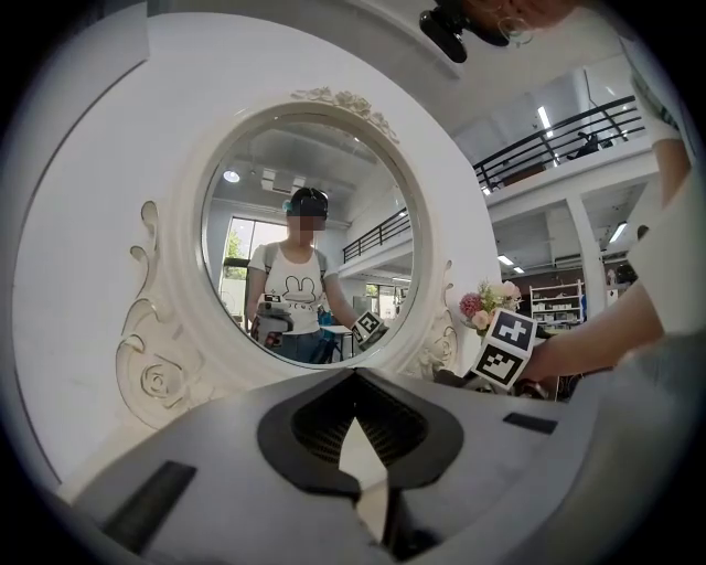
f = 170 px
Q: Report the depth value at point (323,424). Report lengths in cm. Number only.
A: 7
Q: Please tell me the depth of point (220,307) as seen from the camera. Report lengths in cm. Number only.
A: 18
Q: i need the depth for point (494,273)
Report lengths in cm. Number only.
A: 71
